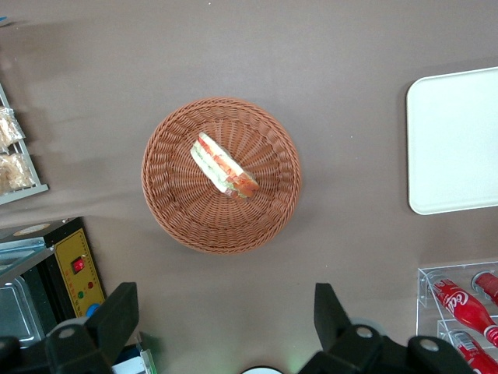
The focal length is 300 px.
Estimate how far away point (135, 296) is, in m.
0.149
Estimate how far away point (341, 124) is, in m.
0.578
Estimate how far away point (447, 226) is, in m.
0.620
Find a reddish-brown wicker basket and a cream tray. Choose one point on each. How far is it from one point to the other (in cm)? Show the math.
Reddish-brown wicker basket: at (159, 195), depth ≈ 58.3 cm
Cream tray: at (460, 139), depth ≈ 57.8 cm
Difference across the image ≈ 59.1 cm
Depth difference = 58.3 - 57.8 = 0.5 cm
Distance = sqrt(difference across the image^2 + depth difference^2) = sqrt(59.1^2 + 0.5^2) = 59.1 cm
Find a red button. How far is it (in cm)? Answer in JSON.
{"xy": [78, 269], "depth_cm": 59.0}
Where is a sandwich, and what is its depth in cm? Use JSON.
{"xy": [223, 165], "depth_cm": 49.5}
